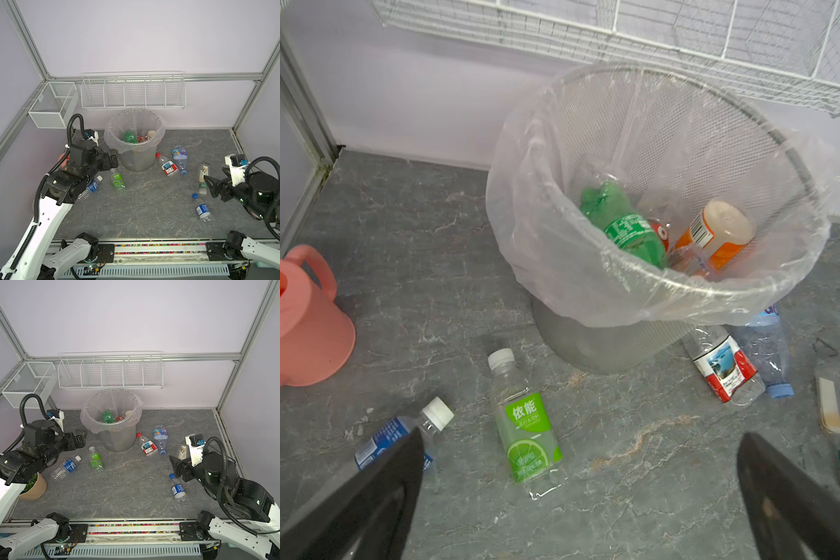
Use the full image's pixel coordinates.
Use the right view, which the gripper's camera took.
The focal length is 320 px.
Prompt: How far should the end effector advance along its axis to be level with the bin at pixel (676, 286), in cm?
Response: 11.9 cm.

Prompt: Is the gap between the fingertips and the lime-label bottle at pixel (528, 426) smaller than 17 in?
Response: Yes.

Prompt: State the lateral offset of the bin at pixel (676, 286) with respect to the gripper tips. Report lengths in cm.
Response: 7.0 cm right.

